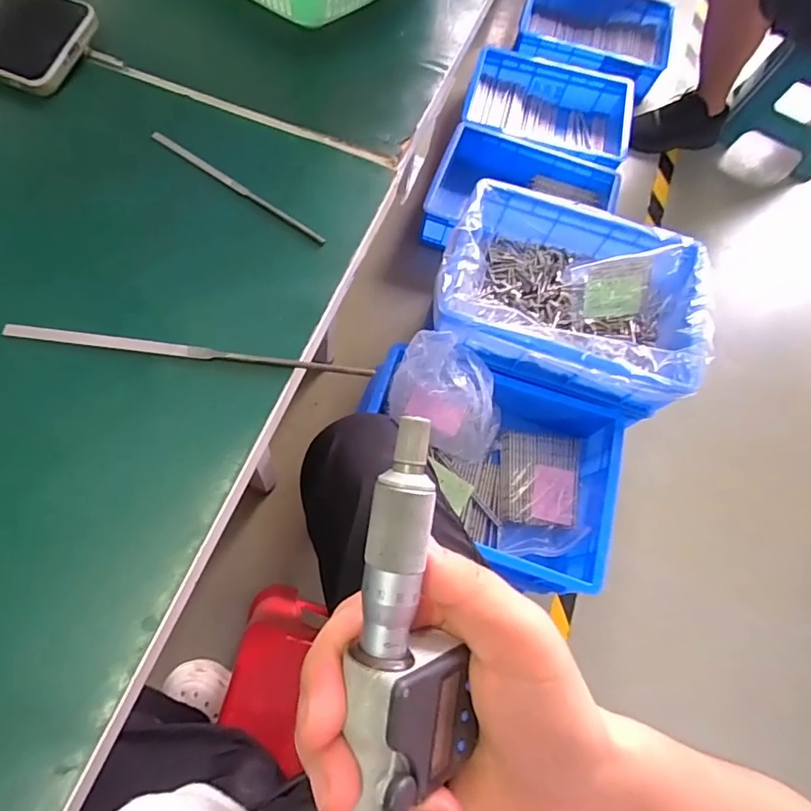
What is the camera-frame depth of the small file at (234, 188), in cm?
31.9
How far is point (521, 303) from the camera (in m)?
0.79
